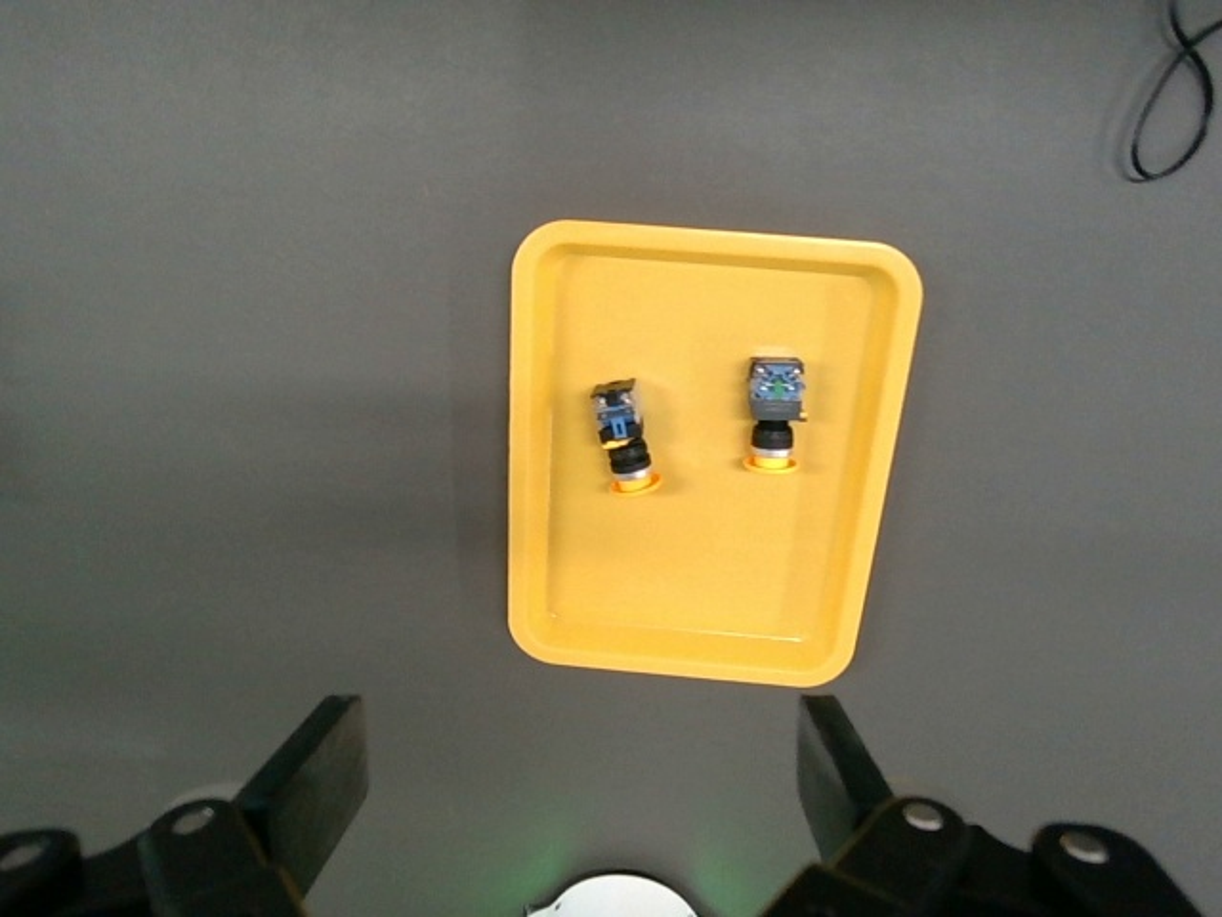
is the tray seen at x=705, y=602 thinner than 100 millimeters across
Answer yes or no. No
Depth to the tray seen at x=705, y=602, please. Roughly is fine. Looks like 59 centimeters.
